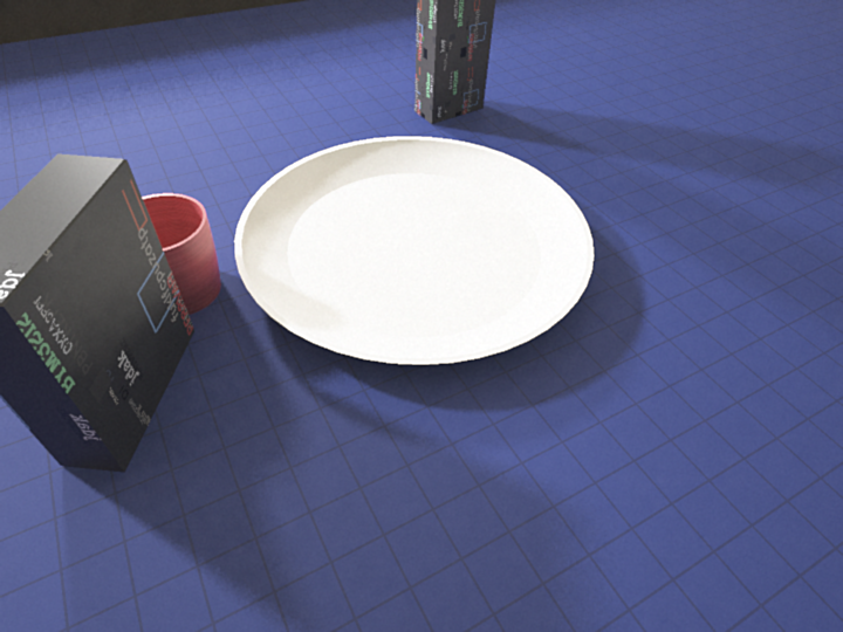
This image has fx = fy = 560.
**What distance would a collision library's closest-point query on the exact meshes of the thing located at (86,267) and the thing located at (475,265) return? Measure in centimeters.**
Approx. 3.3 cm.

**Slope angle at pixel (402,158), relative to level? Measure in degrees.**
Approx. 24°.

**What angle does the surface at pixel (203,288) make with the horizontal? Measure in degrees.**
Approx. 85°.

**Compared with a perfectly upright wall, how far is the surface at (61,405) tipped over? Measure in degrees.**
Approx. 0°.

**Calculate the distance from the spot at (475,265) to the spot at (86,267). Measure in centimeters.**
Approx. 20.9 cm.

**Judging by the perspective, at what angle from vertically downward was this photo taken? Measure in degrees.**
Approx. 43°.

